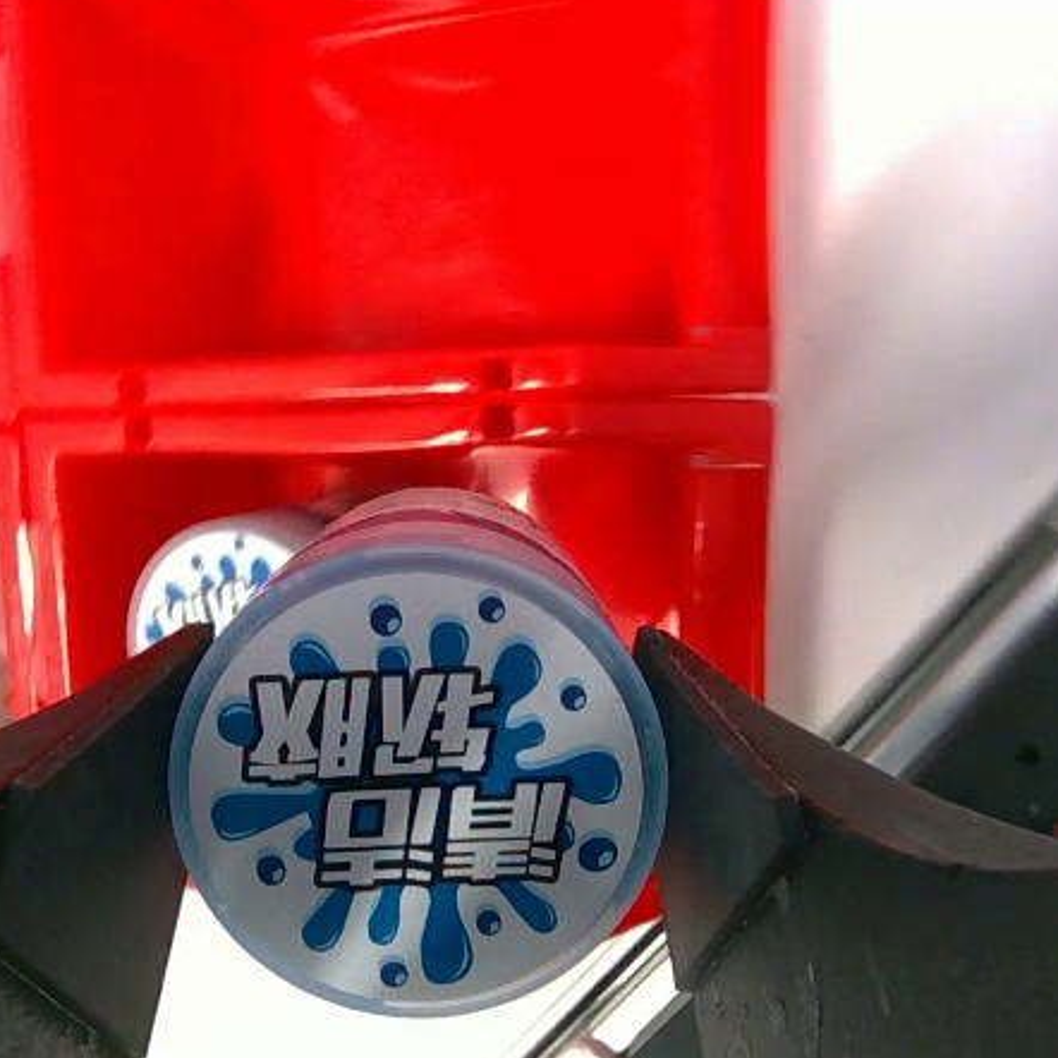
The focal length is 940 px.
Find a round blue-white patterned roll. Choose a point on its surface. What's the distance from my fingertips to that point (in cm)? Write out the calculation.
Where the fingertips would meet: pixel (424, 655), depth ≈ 14.9 cm
Round blue-white patterned roll: pixel (417, 769), depth ≈ 11.9 cm
Forward = object depth - fingertip depth = 11.9 - 14.9 = -3.0 cm
Right of the fingertips ≈ 0.0 cm
Down from the fingertips ≈ 1.1 cm
Distance = √(forward² + right² + down²) = √((-3.0)² + 0.0² + 1.1²) = 3.2 cm
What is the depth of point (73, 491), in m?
0.23
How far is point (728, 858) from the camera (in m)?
0.10
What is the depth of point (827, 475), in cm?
25.2
